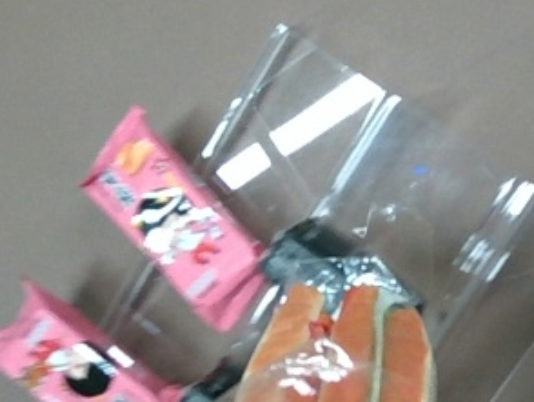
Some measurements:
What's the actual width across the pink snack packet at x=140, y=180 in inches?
1.9
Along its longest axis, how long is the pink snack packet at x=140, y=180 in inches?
4.7
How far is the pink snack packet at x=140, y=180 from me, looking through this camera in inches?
15.1
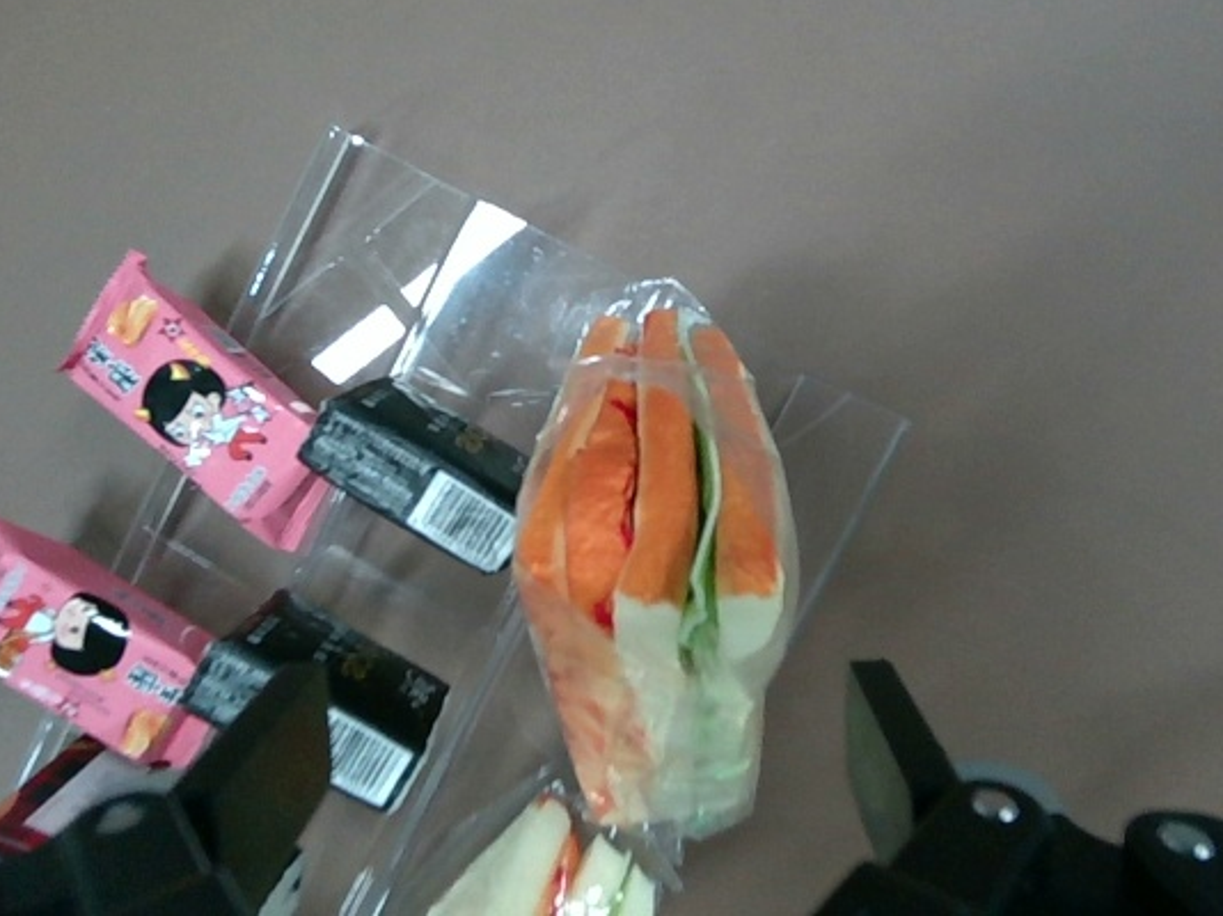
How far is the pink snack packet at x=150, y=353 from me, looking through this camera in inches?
13.4
